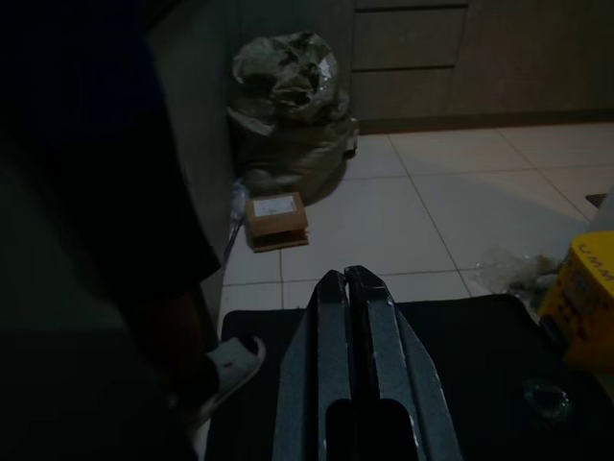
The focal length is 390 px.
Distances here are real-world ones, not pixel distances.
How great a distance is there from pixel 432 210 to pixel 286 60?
765 mm

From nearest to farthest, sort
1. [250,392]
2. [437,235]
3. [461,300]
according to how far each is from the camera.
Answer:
[250,392]
[461,300]
[437,235]

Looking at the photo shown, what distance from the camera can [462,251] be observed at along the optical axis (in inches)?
51.77

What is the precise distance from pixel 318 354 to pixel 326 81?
1405 mm

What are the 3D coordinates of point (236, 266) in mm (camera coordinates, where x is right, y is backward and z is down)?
(-245, -1293, 124)

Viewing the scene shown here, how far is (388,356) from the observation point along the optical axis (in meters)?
0.072

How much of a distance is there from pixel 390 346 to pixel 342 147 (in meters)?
1.520

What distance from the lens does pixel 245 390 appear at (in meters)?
0.958

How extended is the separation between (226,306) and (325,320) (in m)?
1.126

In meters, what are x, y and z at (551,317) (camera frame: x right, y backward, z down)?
(0.643, -1.038, 0.236)

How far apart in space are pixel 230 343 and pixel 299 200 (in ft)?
1.898

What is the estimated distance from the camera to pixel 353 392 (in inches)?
2.70

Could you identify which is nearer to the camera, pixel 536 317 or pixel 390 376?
pixel 390 376

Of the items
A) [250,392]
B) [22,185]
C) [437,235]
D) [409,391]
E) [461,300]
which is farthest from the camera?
[437,235]

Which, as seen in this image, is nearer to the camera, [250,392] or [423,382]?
[423,382]

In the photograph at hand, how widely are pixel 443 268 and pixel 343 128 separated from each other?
25.84 inches

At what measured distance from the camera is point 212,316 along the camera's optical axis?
1017mm

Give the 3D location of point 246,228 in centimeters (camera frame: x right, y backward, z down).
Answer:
(-23.8, -144.7, -0.3)

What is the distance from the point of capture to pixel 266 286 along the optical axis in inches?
47.99

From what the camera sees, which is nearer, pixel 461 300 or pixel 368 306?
pixel 368 306

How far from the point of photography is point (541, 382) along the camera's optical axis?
37.28 inches

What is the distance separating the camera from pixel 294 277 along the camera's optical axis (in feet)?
4.083

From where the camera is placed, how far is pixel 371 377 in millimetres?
70
